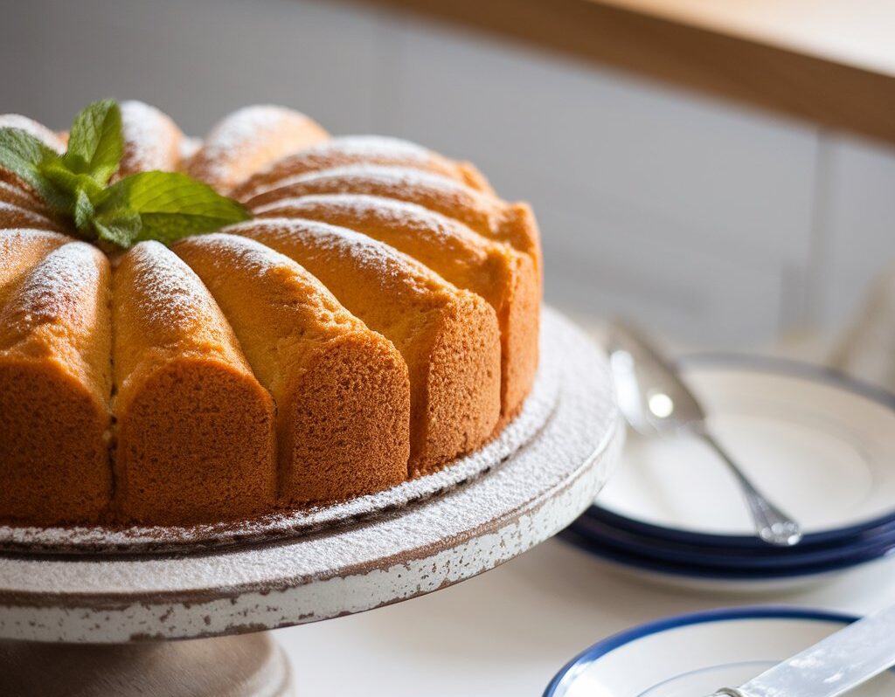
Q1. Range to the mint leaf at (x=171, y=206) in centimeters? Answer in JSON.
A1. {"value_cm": 60.8}

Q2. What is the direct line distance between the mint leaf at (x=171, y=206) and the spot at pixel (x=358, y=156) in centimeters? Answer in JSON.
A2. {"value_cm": 8.8}

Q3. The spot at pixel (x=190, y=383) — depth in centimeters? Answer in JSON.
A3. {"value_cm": 53.4}

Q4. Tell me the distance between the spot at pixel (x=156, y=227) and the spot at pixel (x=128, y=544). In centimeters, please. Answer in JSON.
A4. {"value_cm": 12.4}

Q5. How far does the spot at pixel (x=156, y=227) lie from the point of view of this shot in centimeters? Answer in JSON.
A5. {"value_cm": 60.4}

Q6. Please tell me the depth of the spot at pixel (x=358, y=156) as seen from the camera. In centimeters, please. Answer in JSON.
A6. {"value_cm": 66.7}

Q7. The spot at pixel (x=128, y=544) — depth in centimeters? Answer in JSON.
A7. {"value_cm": 53.0}

